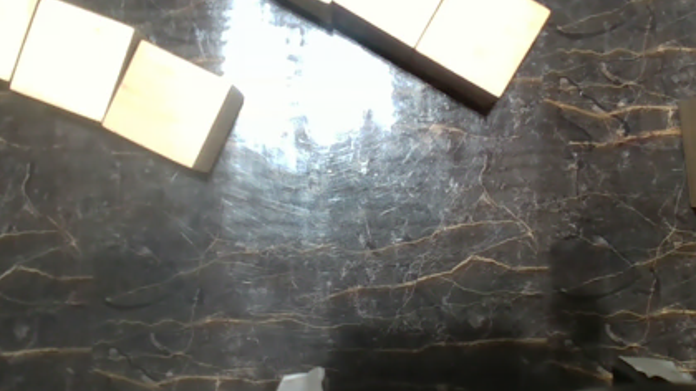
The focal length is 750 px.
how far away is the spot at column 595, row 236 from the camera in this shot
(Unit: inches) 16.8
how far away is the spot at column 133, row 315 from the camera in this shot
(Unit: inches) 16.7
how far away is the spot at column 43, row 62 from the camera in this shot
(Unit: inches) 14.7
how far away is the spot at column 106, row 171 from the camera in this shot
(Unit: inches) 16.7
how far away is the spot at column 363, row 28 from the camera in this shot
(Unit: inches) 15.7
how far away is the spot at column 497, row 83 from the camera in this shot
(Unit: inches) 14.9
